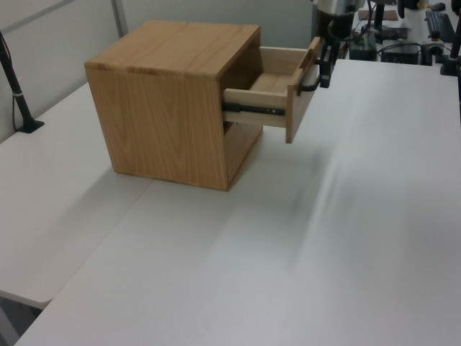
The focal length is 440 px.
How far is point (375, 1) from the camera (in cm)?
81.8
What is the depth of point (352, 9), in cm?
91.0
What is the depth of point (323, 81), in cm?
105.1
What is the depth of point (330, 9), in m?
0.919
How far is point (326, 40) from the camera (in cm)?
96.5
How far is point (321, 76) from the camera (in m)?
1.049
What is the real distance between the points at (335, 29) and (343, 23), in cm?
2.1
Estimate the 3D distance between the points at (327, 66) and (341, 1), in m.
0.140
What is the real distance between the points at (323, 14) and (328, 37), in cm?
5.2
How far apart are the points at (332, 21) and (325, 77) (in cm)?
13.6
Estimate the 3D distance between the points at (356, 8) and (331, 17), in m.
0.054
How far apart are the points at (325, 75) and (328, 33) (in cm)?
11.0
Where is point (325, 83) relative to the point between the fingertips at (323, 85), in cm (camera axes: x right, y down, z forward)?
-0.1, -0.1, -1.9
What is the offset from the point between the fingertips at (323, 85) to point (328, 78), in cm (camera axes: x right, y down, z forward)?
0.6, -1.1, -2.0
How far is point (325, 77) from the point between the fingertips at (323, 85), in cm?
3.0
